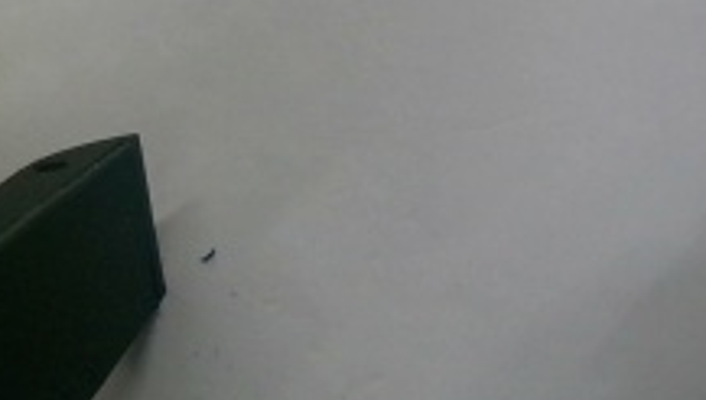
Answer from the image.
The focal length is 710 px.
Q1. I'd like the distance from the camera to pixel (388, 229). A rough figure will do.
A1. 0.10 metres, roughly.

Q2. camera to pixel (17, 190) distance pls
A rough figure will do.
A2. 0.08 metres from the camera.

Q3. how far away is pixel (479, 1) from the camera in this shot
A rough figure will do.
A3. Roughly 0.11 metres from the viewpoint.

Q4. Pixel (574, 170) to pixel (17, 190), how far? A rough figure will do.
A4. Approximately 0.07 metres.

